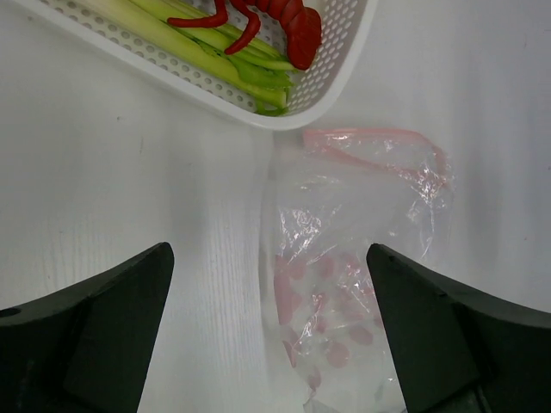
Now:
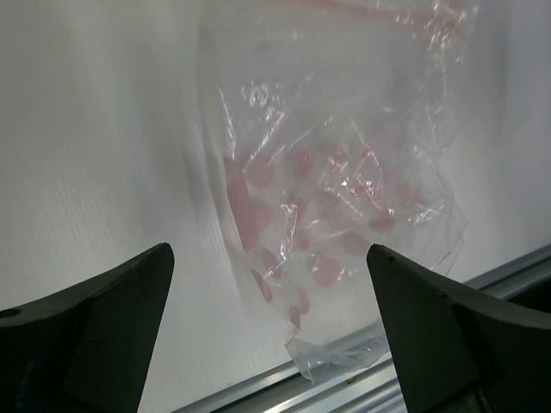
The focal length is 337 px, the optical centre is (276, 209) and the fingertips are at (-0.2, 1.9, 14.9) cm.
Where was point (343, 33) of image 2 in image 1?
[364, 181]
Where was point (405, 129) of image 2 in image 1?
[404, 249]
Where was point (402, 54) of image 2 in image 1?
[403, 198]
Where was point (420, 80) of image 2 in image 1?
[416, 217]
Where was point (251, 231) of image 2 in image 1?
[288, 309]
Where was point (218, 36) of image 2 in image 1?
[282, 176]
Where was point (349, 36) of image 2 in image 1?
[367, 183]
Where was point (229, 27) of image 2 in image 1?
[290, 171]
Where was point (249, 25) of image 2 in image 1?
[303, 171]
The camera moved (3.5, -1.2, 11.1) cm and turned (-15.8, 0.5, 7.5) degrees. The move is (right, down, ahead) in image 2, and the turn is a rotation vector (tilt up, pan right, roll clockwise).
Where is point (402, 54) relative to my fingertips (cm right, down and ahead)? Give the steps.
Match in image 1: (403, 198)
Lens distortion: small, but the point shifts too little to triangulate reliably
Estimated depth ≈ 30.4 cm
Right of the camera ≈ 11.5 cm
Down from the camera ≈ -14.2 cm
From the fingertips = (right, down, depth) - fingertips = (11.5, -14.2, 30.4) - (-0.2, 1.9, 14.9) = (11.7, -16.1, 15.5) cm
Is that point where the fingertips would close? no
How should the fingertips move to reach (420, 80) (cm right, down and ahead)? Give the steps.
Match in image 1: (416, 217)
Lens distortion: small, but the point shifts too little to triangulate reliably
Estimated depth ≈ 31.7 cm
Right of the camera ≈ 13.7 cm
Down from the camera ≈ -12.3 cm
From the fingertips = (right, down, depth) - fingertips = (13.7, -12.3, 31.7) - (-0.2, 1.9, 14.9) = (13.9, -14.2, 16.8) cm
Is that point where the fingertips would close? no
